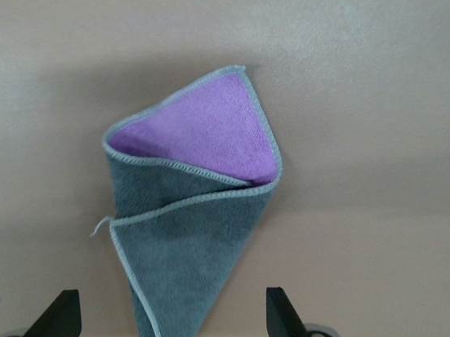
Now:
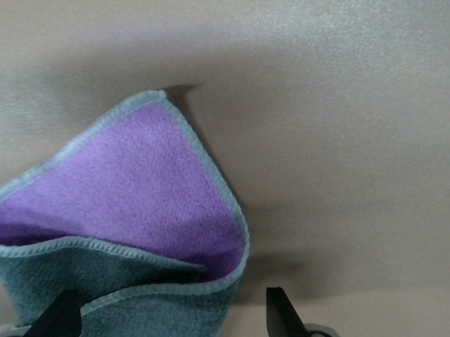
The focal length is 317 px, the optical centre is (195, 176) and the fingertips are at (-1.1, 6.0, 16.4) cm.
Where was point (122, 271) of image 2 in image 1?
[193, 184]
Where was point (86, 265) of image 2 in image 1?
[170, 179]
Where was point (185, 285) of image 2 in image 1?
[240, 190]
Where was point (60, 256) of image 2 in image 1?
[155, 170]
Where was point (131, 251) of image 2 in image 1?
[202, 171]
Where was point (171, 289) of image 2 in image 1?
[229, 194]
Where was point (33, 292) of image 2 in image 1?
[136, 191]
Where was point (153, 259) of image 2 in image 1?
[216, 177]
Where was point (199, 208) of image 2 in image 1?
[251, 144]
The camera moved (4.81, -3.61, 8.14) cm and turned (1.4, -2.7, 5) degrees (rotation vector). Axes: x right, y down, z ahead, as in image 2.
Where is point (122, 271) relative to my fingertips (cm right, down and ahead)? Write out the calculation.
Match in image 1: (193, 184)
Lens distortion: small
Without the rotation = (193, 184) rotated by (-1.4, 2.7, -5) degrees = (209, 191)
Disparity in x = 209 - 122 = 87 px
Pixels from centre = 209 - 195 = 14 px
Depth = (focal length * move right - pixels from centre * move ahead) / disparity = (317 * 4.81 - 14 * 8.14) / 87 = (1524.77 - 113.96) / 87 = 1410.81 / 87 = 16.2 cm
Right of the camera = (x - centre x) * depth / focal length = (122 - 195) * 16.2 / 317 = -3.7 cm
Down from the camera = (y - centre y) * depth / focal length = (271 - 176) * 16.2 / 317 = 4.9 cm
Offset = (right, down, depth) - fingertips = (-3.7, 4.9, 16.2) - (-1.1, 6.0, 16.4) = (-2.6, -1.1, -0.2) cm
Between the fingers? maybe
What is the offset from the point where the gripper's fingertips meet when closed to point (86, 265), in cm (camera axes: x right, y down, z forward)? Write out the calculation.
Match in image 1: (170, 179)
Lens distortion: small
Without the rotation = (170, 179) rotated by (-1.4, 2.7, -5) degrees = (186, 188)
Disparity in x = 186 - 86 = 100 px
Pixels from centre = 186 - 195 = -9 px
Depth = (focal length * move right - pixels from centre * move ahead) / disparity = (317 * 4.81 - (-9) * 8.14) / 100 = (1524.77 - (-73.26)) / 100 = 1598.03 / 100 = 16.0 cm
Right of the camera = (x - centre x) * depth / focal length = (86 - 195) * 16.0 / 317 = -5.5 cm
Down from the camera = (y - centre y) * depth / focal length = (265 - 176) * 16.0 / 317 = 4.5 cm
Offset = (right, down, depth) - fingertips = (-5.5, 4.5, 16.0) - (-1.1, 6.0, 16.4) = (-4.4, -1.5, -0.4) cm
Between the fingers? maybe
